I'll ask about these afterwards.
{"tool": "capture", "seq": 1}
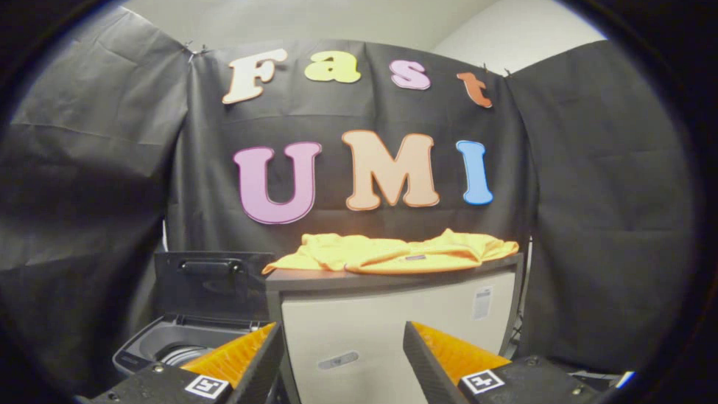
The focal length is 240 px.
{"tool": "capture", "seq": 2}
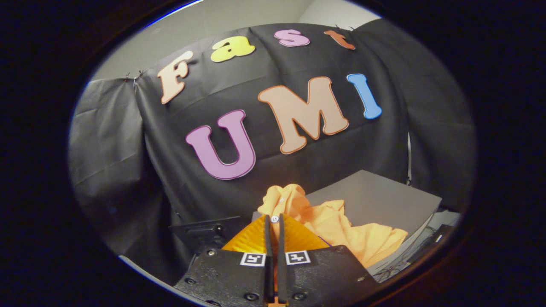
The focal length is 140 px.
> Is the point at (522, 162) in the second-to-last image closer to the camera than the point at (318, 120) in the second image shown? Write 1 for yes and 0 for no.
0
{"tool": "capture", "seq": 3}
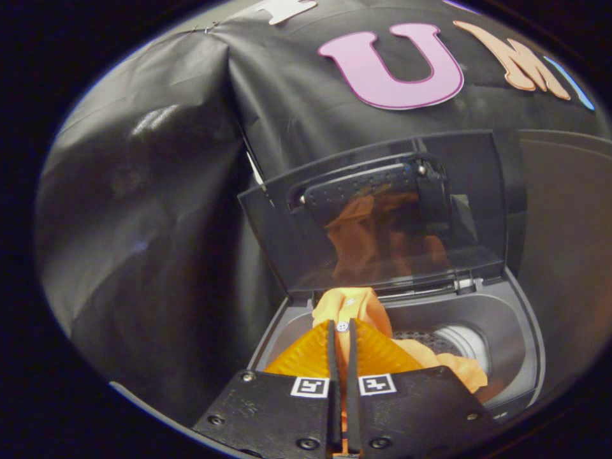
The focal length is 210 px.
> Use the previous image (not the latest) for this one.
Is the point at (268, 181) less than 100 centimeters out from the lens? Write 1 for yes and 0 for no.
1
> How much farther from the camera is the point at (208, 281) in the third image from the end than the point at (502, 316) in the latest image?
32.5 centimeters
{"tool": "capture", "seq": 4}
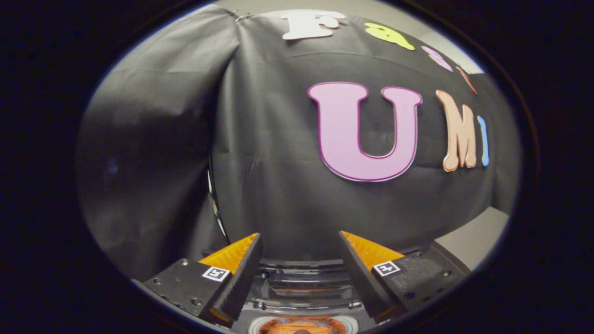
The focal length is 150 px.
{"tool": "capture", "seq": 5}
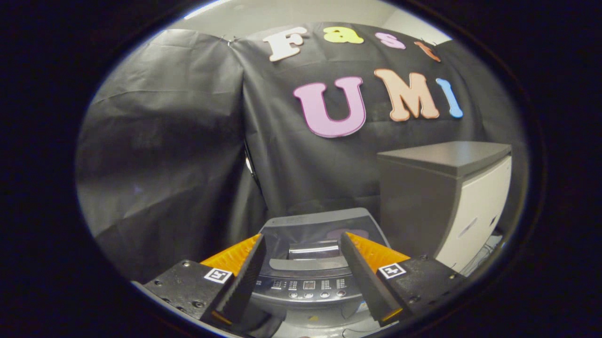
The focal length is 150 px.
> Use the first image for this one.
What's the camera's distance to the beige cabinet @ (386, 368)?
25.4 centimeters
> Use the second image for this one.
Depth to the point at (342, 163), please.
59.9 centimeters
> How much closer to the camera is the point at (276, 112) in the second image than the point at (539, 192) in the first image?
46.6 centimeters
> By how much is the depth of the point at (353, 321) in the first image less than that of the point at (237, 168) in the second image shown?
32.7 centimeters
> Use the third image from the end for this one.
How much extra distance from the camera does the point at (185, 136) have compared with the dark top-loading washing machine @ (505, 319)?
19.3 centimeters
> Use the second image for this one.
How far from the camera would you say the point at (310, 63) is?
50.0 centimeters
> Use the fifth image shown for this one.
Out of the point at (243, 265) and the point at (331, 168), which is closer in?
the point at (243, 265)
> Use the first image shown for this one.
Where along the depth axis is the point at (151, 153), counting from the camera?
55.2 centimeters
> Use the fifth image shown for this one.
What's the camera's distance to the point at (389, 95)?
38.3 centimeters
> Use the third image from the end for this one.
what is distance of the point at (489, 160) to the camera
15.6 centimeters
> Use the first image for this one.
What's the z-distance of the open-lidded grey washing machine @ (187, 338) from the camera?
40.2 centimeters
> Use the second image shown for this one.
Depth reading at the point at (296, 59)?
49.3 centimeters
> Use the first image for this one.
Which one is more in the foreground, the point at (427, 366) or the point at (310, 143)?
the point at (427, 366)
